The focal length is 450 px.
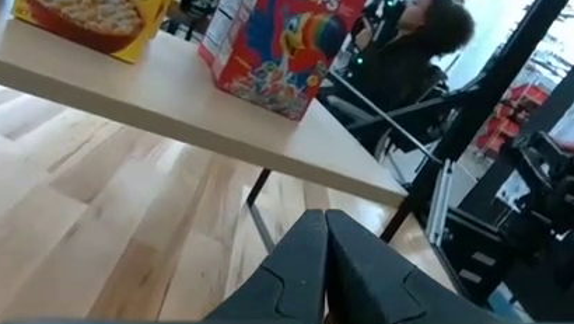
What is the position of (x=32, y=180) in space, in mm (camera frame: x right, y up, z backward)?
(-216, -15, -382)

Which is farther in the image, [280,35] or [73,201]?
[73,201]

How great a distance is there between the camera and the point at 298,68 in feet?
1.106

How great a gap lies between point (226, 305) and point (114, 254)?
32.5 cm

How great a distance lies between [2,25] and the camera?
238 millimetres

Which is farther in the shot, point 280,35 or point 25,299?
point 280,35

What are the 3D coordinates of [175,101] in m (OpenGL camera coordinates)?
(-0.066, 0.036, -0.269)

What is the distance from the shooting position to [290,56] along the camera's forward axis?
33.2cm

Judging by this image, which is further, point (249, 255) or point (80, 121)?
point (80, 121)

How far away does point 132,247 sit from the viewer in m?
0.374

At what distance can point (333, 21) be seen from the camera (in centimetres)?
32.7

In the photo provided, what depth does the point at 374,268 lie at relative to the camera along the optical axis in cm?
7.4

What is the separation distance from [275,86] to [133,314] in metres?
0.191

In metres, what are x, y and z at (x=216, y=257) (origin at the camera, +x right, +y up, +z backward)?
(-0.066, -0.088, -0.421)

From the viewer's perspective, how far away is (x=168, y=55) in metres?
0.350

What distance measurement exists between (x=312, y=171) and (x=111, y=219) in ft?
0.652

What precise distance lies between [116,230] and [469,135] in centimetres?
59.6

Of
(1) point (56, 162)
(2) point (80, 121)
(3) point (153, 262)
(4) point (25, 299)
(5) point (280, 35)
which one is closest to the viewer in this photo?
(4) point (25, 299)

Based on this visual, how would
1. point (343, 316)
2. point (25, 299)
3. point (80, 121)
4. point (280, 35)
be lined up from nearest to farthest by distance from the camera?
point (343, 316) → point (25, 299) → point (280, 35) → point (80, 121)

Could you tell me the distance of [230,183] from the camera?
0.572m

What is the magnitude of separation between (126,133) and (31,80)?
1.125ft

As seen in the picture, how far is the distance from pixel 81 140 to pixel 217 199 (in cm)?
15.9

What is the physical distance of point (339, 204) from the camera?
69.0 cm
